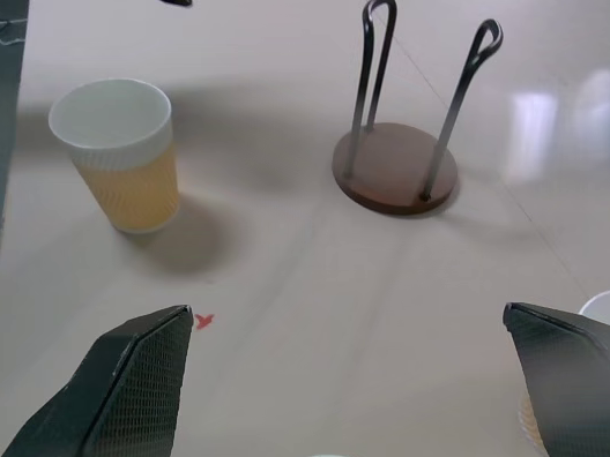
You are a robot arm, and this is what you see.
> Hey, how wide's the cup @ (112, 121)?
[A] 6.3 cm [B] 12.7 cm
[A]
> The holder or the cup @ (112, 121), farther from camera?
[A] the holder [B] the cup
[A]
